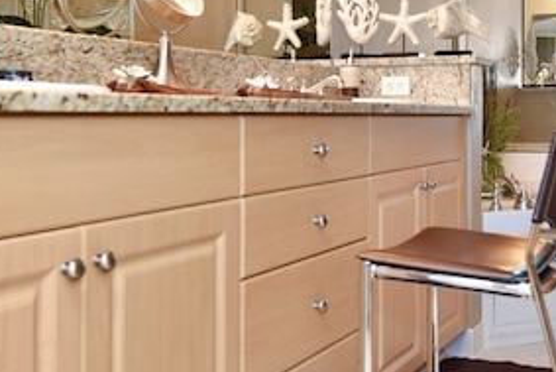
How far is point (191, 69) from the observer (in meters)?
2.08

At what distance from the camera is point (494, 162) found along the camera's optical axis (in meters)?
3.64

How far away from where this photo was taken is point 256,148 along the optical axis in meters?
1.42

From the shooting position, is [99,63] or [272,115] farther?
[99,63]

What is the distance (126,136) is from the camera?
1.14 metres

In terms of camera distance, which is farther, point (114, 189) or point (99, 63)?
point (99, 63)

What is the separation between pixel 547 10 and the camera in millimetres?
3808

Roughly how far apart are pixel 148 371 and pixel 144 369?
0.03ft

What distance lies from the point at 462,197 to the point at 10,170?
184 cm

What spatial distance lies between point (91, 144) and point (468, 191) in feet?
5.74

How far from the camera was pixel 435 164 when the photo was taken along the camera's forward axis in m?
2.28

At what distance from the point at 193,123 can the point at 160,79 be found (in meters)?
0.51

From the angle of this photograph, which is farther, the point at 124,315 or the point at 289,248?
the point at 289,248

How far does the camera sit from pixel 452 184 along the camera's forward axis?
2.43m

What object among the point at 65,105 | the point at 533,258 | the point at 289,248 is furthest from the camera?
the point at 289,248

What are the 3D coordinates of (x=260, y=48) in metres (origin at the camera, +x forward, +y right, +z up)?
(2.42, -0.06, 0.46)

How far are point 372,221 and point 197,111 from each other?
0.77 meters

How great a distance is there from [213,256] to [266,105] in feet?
1.01

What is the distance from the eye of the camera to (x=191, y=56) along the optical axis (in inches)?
82.1

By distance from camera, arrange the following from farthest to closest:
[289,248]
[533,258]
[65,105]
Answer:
1. [289,248]
2. [533,258]
3. [65,105]

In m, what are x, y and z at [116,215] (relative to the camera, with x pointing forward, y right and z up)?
(1.14, -0.23, -0.04)

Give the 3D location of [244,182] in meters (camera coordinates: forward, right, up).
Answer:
(1.40, -0.06, 0.01)

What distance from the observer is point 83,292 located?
3.59 feet
